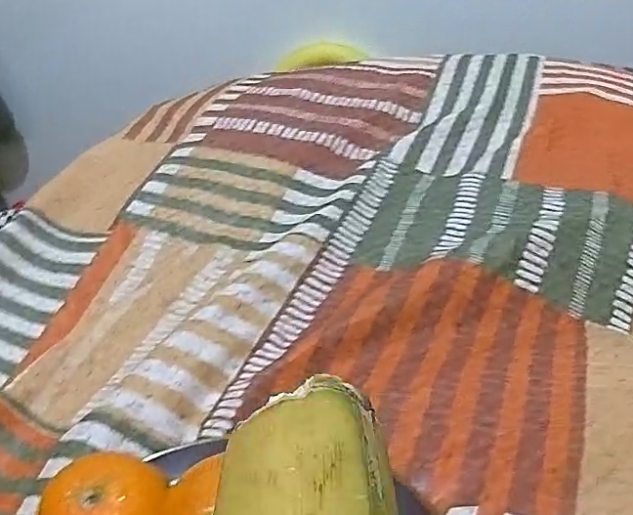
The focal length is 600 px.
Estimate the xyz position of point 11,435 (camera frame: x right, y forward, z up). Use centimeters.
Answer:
(-18.1, 31.3, -9.6)

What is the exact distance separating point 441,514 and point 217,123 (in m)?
0.426

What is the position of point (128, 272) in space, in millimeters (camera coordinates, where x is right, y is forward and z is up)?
(-142, 446, -7)

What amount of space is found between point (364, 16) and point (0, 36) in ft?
3.098

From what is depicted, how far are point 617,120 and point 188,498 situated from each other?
1.686 feet

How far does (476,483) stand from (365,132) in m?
0.369

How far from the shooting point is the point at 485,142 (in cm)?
50.9

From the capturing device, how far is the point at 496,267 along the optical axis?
14.49 inches

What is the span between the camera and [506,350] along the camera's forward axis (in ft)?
1.043

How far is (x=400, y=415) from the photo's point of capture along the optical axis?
28.2 cm

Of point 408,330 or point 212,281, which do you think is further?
point 212,281

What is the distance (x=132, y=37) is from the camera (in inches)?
53.67

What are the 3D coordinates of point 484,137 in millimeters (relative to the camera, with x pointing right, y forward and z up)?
(146, 516, 111)

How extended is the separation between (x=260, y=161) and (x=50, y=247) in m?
0.188

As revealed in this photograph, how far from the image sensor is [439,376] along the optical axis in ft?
0.996

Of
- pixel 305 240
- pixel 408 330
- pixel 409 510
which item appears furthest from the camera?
pixel 305 240

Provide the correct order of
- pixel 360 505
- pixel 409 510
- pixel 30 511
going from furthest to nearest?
1. pixel 30 511
2. pixel 409 510
3. pixel 360 505

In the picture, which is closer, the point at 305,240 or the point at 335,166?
the point at 305,240

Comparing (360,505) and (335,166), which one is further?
(335,166)

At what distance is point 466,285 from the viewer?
36.0 centimetres

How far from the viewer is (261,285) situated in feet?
1.212

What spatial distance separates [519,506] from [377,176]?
299mm

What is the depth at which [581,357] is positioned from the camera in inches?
11.79
